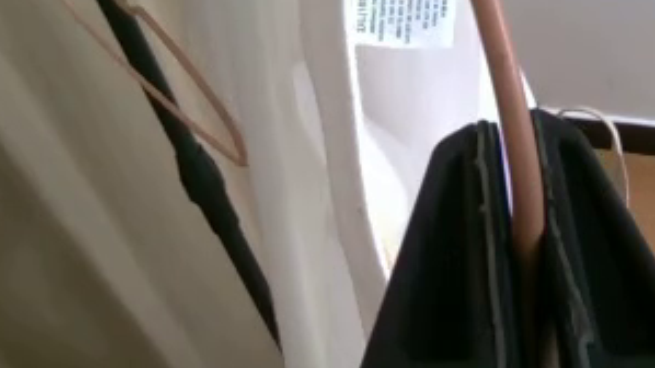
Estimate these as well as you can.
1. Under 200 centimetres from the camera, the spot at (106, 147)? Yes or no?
yes
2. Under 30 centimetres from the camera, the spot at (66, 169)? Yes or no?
no
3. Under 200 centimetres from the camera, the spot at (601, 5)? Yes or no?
yes
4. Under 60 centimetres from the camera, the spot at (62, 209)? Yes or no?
no
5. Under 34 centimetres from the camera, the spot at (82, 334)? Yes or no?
no
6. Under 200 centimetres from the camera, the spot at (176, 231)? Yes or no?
yes
